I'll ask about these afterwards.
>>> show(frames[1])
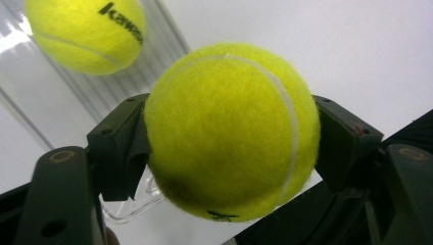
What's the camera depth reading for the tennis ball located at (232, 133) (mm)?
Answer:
59 millimeters.
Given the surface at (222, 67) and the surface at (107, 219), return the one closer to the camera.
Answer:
The surface at (222, 67).
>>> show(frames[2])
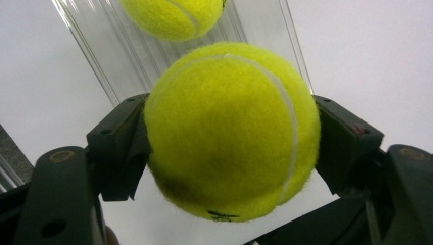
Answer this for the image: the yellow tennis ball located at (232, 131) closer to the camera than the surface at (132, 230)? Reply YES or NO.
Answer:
YES.
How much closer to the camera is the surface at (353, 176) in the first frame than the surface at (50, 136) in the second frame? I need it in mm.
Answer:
113 millimeters.
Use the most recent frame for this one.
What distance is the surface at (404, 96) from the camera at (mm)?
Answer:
220 millimeters.
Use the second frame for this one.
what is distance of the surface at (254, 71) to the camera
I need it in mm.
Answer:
61 millimeters.
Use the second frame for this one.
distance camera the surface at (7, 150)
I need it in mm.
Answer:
176 millimeters.
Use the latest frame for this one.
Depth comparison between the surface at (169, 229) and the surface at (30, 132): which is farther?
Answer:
The surface at (169, 229).
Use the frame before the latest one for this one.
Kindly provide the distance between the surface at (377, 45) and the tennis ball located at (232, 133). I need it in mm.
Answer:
250 millimeters.
